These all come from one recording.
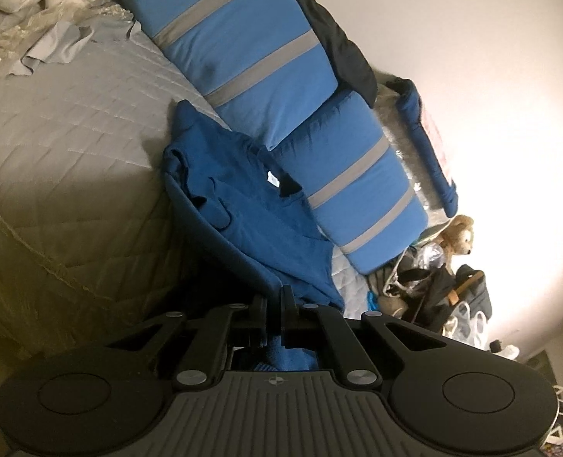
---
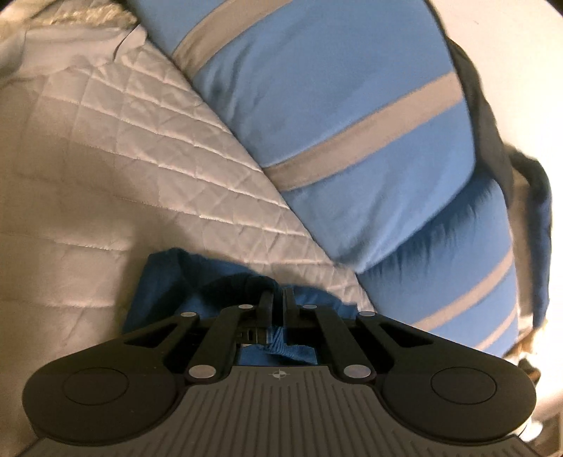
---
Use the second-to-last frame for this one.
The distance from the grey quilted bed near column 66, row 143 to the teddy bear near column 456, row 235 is 144.4 cm.
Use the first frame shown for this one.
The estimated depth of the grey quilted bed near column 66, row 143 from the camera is 24.7 cm.
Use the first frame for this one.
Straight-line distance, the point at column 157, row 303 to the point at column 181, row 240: 9.7 cm.
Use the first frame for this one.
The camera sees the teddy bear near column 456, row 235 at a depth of 118.9 cm.
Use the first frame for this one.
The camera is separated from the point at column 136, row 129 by 37.1 cm.
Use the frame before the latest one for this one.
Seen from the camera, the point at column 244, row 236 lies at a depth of 41.1 cm.
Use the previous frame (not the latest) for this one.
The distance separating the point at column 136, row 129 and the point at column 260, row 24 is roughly 38.7 cm.
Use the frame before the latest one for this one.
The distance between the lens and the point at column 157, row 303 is 27.8 cm.
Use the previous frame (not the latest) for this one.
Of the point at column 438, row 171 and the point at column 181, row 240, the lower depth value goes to the point at column 181, row 240.
